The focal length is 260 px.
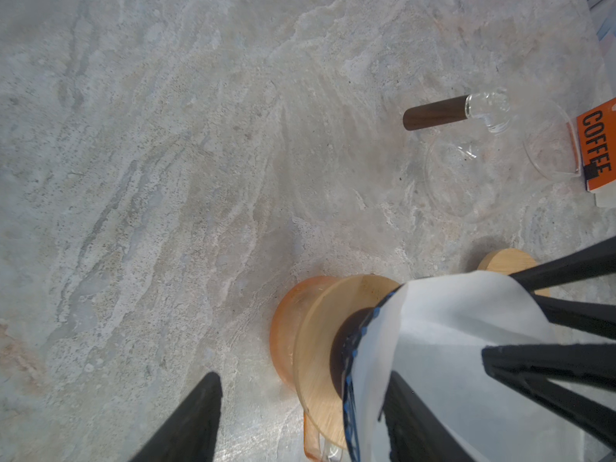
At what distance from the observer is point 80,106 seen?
0.218 meters

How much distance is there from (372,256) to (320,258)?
63 millimetres

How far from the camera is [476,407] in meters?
0.128

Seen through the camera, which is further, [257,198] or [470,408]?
[257,198]

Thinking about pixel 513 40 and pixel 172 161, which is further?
pixel 513 40

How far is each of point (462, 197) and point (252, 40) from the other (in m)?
0.311

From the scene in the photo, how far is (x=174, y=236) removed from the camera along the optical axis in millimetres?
227

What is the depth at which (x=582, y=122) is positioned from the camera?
17.82 inches

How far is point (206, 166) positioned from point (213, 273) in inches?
3.75

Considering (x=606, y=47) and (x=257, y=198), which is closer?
(x=257, y=198)

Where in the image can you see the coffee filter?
[439,320]

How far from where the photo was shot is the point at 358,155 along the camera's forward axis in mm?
303

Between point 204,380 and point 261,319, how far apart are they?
15.8cm

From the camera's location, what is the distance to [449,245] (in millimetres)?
328

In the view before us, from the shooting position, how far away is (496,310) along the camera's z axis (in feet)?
0.399

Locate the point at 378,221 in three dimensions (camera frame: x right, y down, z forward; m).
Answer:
(0.081, -0.010, 0.299)

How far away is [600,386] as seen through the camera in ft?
0.289

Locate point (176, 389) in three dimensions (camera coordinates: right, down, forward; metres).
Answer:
(-0.109, 0.124, 0.211)
